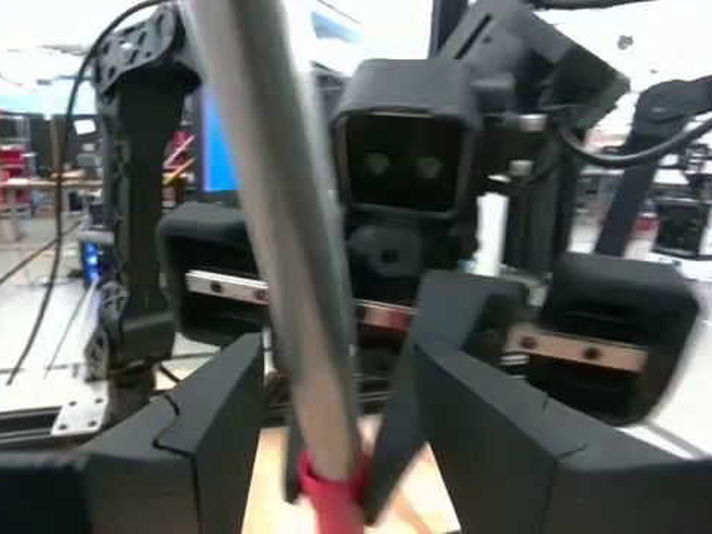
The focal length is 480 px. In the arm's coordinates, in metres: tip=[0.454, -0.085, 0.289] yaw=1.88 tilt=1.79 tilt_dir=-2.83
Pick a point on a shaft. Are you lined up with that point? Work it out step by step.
Shaft: at (294, 297)
Spot straight below the gripper: (338, 451)
Error right in the picture ≈ -0.011 m
Error up in the picture ≈ -0.017 m (measured parallel to the ground, though from here the point appears above the landing spot)
Picture right, in the arm's axes = (cos(yaw), sin(yaw)) = (cos(1.88), sin(1.88)) = (-0.304, 0.953)
Picture up, in the arm's axes = (-sin(yaw), cos(yaw)) = (-0.953, -0.304)
Move = error right · picture right + error up · picture up = -0.011 · (-0.304, 0.953) + (-0.017) · (-0.953, -0.304) = (0.020, -0.005) m
Target = tip + move = (0.454, -0.085) + (0.020, -0.005) = (0.474, -0.090) m
Distance to move = √(0.020² + (-0.005)²) = 0.021 m
Lined up (within 0.02 m)? 0.021 ≥ 0.02, so no
